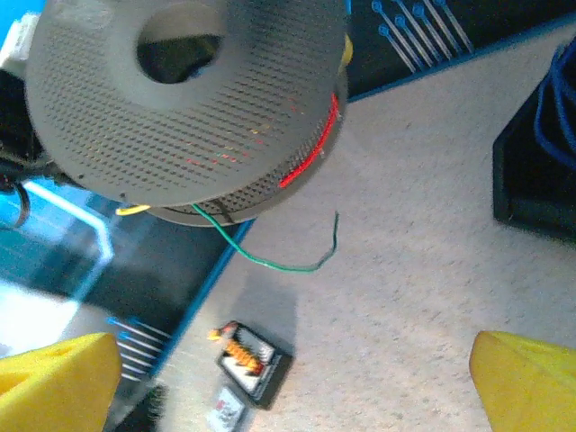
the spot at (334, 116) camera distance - 9.4 inches.
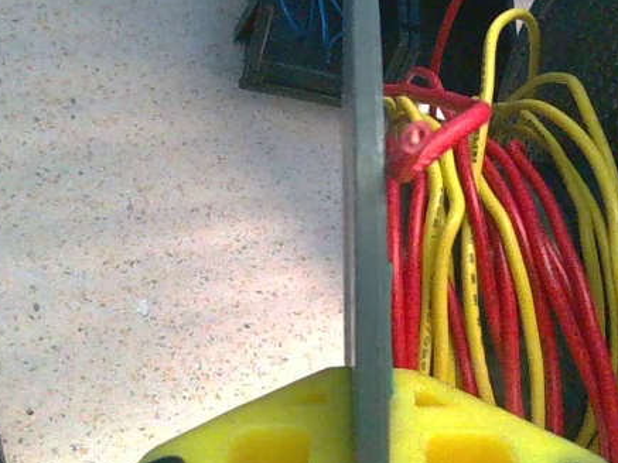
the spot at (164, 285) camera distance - 15.6 inches.
